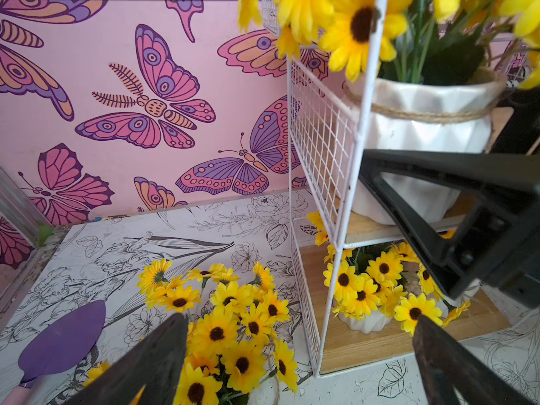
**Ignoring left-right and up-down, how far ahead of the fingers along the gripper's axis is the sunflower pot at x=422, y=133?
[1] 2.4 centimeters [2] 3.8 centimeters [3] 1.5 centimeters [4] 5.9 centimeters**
4

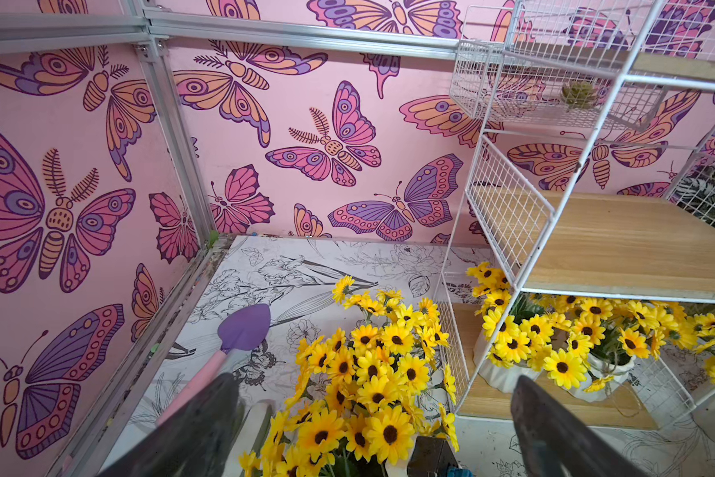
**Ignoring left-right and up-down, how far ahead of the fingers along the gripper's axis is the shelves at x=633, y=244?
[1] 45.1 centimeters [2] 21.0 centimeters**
2

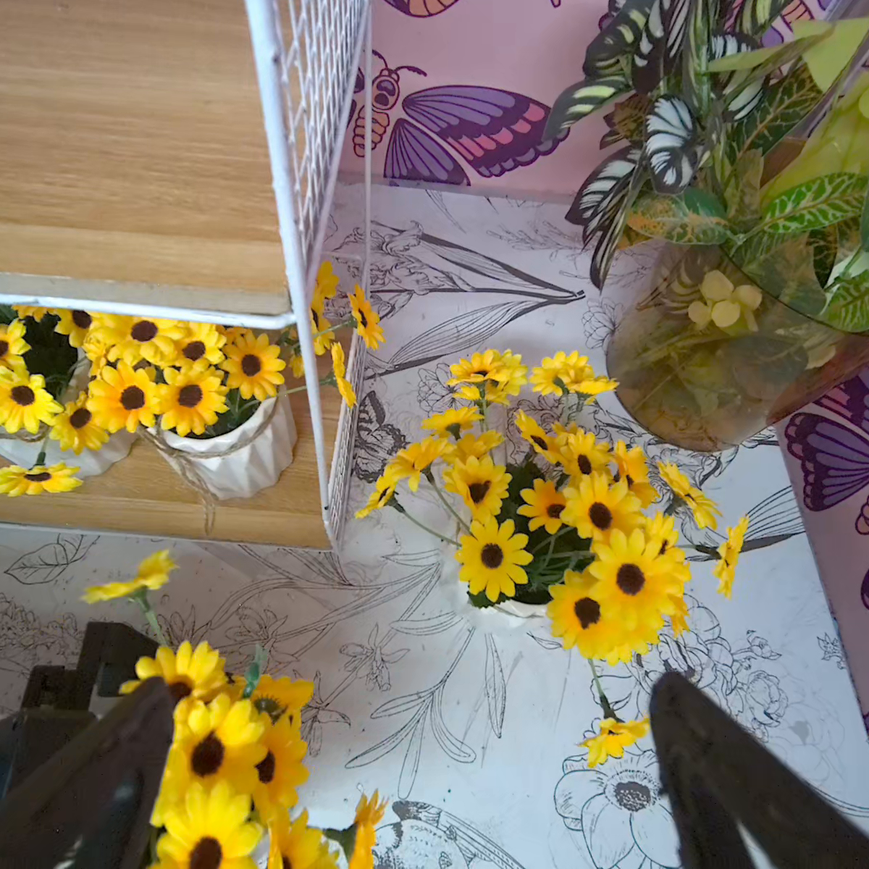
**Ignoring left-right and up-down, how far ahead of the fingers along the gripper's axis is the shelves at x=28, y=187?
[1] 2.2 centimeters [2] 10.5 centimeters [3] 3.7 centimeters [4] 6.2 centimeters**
2

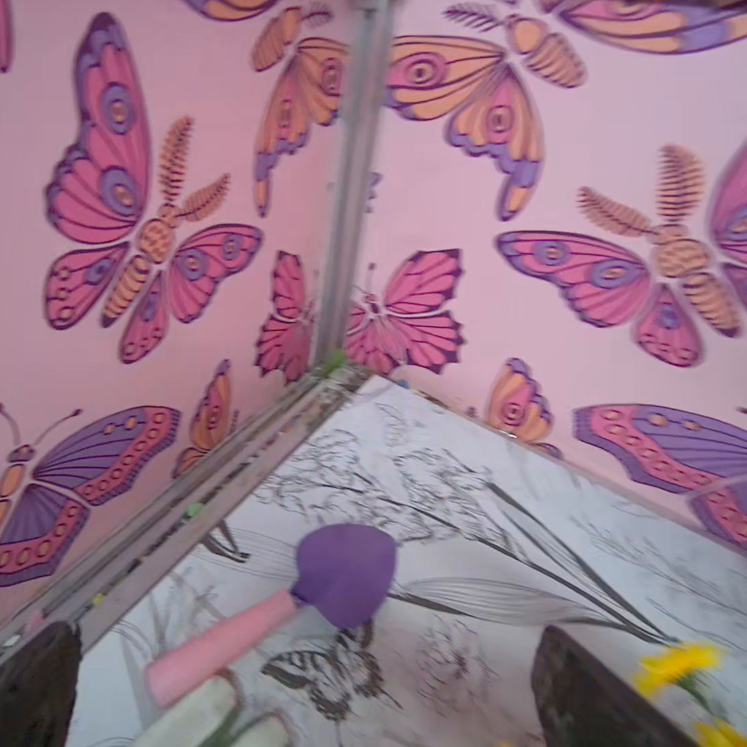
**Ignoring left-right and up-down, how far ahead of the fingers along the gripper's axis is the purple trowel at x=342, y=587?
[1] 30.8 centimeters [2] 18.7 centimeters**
2

